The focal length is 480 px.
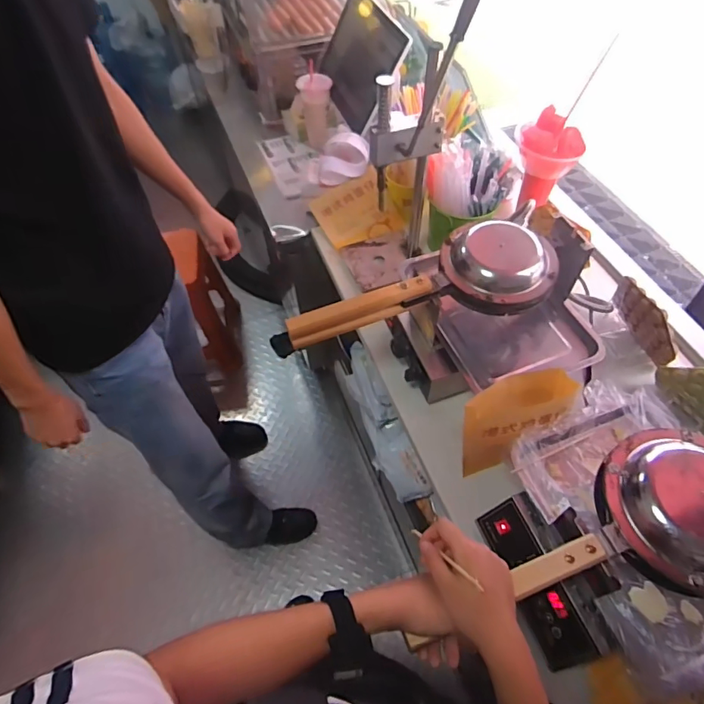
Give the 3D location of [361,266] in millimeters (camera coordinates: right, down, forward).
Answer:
(22, -196, 1093)

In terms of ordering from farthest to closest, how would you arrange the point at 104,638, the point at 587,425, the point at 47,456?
the point at 47,456
the point at 104,638
the point at 587,425

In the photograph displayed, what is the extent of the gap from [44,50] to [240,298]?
4.669ft

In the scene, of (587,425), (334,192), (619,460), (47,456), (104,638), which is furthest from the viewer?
(47,456)

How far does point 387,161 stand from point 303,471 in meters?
1.113

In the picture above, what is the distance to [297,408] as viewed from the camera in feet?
5.775

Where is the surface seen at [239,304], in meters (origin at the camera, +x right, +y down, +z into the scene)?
(-0.470, -0.198, 2.001)

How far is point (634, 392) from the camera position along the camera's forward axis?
2.490 ft

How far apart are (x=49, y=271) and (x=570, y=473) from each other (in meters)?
0.828

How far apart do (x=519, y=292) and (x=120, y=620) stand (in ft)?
5.038

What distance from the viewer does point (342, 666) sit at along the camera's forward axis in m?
0.481

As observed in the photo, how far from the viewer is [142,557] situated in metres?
1.557

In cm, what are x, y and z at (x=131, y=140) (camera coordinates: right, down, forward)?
(-38.6, -37.1, 84.8)

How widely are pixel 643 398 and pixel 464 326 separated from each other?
1.040 ft

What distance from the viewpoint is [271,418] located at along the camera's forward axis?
1.744m

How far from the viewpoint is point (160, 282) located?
2.894 ft

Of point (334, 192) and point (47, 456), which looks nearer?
point (334, 192)

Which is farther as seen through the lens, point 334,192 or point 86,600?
point 86,600

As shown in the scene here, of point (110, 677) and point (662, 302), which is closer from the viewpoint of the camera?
point (110, 677)

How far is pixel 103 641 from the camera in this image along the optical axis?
1451 millimetres

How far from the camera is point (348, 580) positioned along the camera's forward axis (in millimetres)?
1428

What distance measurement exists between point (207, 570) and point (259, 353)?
832mm

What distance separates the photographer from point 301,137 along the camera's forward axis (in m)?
1.413
